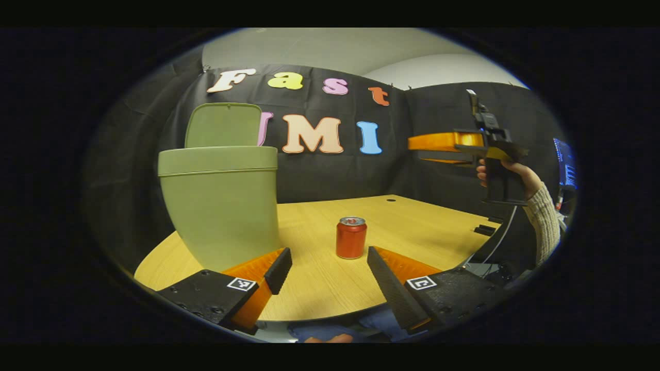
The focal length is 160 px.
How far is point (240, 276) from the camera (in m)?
0.081
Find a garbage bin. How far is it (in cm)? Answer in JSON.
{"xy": [219, 206], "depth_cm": 19.4}
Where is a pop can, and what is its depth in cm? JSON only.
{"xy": [351, 237], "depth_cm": 30.8}
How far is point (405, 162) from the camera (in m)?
1.054
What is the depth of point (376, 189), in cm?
102.1
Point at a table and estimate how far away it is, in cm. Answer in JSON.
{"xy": [422, 226], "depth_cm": 49.5}
